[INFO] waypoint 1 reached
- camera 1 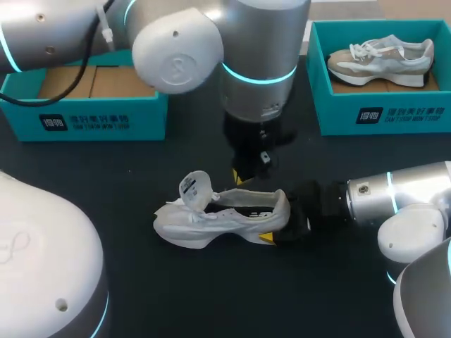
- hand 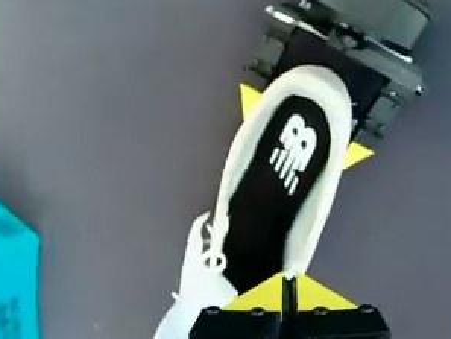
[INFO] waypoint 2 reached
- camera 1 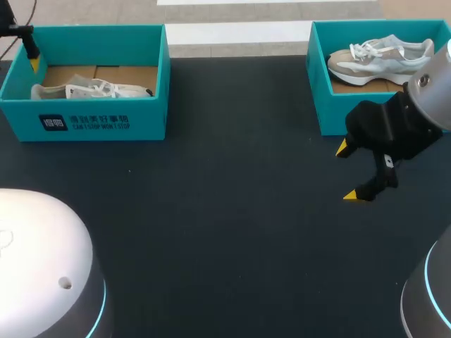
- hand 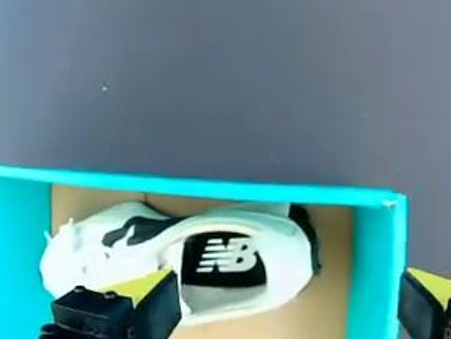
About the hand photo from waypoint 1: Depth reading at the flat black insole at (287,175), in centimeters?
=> 26.1 centimetres
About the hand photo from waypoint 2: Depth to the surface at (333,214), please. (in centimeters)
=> 29.2 centimetres
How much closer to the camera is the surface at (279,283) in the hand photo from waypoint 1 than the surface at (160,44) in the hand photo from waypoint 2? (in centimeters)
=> 24.1 centimetres
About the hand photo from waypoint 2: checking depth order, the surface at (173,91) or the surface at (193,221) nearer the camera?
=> the surface at (193,221)
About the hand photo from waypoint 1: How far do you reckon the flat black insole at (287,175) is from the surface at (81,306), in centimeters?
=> 33.0 centimetres
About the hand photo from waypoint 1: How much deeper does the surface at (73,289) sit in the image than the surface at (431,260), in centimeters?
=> 10.4 centimetres
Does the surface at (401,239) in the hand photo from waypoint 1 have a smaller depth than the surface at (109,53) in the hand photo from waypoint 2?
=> yes
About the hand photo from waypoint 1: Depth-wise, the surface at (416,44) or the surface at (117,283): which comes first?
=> the surface at (416,44)
